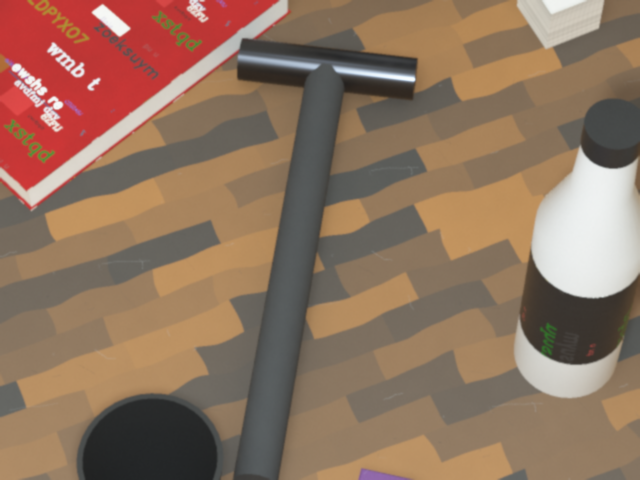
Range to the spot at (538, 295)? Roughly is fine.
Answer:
roughly 1087 millimetres
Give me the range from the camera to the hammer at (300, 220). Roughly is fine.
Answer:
roughly 1192 millimetres
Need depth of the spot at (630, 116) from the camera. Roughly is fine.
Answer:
roughly 980 millimetres
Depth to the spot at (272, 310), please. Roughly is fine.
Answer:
roughly 1162 millimetres
